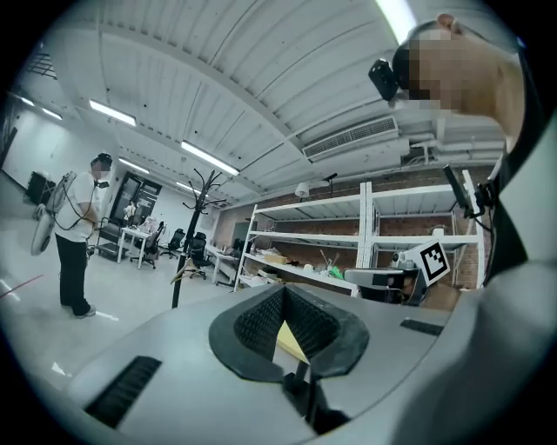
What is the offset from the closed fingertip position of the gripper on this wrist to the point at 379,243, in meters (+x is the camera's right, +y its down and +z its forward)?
(0.972, 0.180, 1.012)

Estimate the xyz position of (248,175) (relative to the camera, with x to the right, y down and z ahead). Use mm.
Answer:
(-858, -1211, 3324)

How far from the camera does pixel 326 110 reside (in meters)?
1.312

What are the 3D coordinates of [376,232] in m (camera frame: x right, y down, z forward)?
(1.165, 0.146, 1.392)

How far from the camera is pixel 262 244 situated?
3069 mm

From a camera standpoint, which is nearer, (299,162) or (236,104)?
(236,104)

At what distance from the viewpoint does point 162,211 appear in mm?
4459

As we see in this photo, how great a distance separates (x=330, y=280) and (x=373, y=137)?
1.743m

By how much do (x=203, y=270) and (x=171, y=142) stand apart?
353.6cm

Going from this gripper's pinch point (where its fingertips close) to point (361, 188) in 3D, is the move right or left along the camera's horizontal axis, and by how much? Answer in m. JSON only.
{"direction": "right", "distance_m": 0.817}

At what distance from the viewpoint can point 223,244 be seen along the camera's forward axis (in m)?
4.862

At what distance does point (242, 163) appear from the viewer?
111.83 inches

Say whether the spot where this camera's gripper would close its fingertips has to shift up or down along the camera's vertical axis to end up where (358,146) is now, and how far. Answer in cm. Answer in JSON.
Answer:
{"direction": "up", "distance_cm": 103.1}

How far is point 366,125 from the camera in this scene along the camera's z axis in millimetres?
1158

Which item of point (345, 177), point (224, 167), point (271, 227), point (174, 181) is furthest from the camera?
point (174, 181)

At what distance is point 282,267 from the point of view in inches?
64.59

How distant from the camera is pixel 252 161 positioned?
104.04 inches

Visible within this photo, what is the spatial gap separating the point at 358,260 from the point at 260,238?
246.0cm

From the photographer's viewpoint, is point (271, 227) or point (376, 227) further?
point (271, 227)

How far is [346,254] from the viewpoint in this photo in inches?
67.73

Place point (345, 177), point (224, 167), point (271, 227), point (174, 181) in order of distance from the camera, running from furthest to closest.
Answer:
point (174, 181) > point (271, 227) > point (224, 167) > point (345, 177)

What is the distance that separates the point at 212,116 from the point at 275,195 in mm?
2251

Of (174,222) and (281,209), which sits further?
(174,222)

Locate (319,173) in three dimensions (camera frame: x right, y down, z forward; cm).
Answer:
(71.6, -87.0, 228.0)

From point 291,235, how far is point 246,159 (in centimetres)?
201.9

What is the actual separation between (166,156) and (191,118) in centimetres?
218.5

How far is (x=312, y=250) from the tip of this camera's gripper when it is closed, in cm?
214.6
